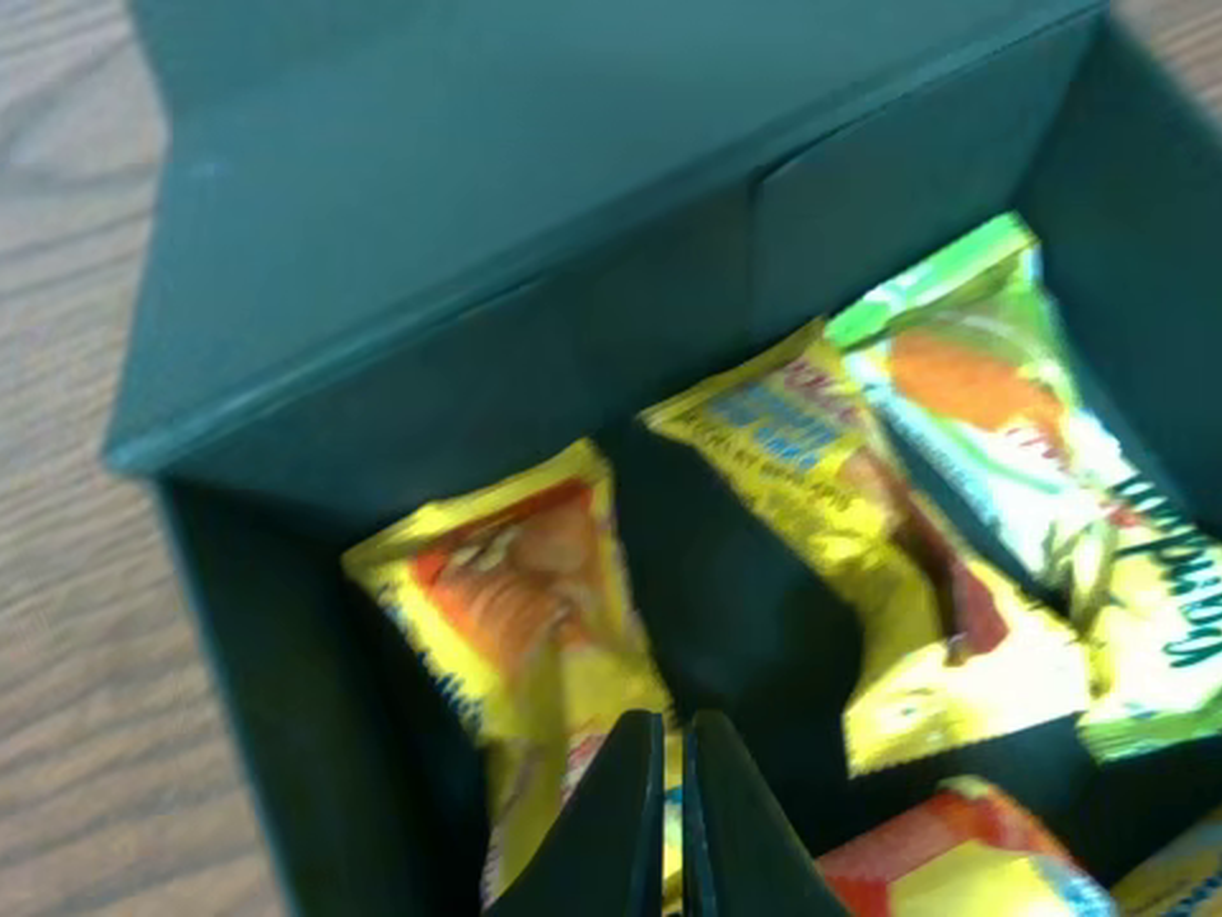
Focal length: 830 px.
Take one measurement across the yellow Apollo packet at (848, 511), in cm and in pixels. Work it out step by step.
Real span ≈ 9.5 cm
Edges: (757, 357), (983, 738)
Span in the image = √((983 - 757)² + (738 - 357)²) = 443 px
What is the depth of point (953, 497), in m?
0.202
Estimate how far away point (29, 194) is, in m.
0.261
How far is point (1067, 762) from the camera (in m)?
0.183
